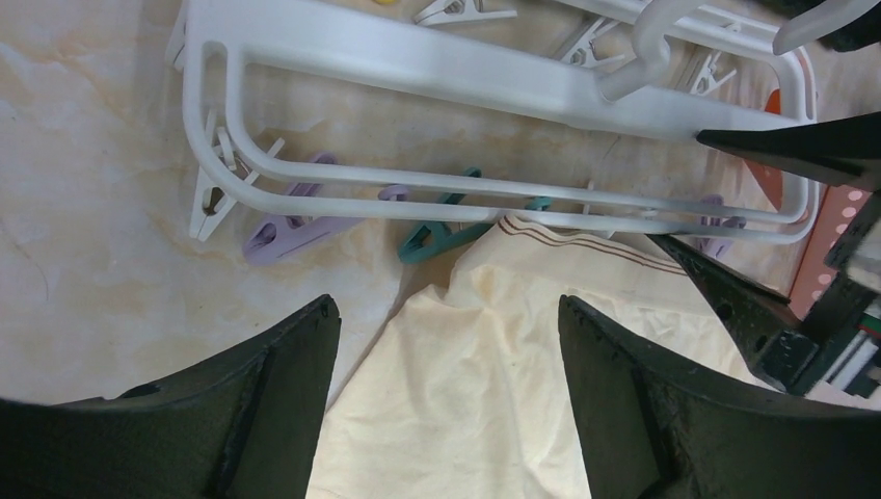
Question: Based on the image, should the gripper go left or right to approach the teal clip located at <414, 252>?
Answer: Left

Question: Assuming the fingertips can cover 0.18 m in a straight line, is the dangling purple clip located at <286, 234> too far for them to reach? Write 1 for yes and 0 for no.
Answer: 0

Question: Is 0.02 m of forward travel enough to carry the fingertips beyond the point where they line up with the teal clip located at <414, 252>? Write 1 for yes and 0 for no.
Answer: 0

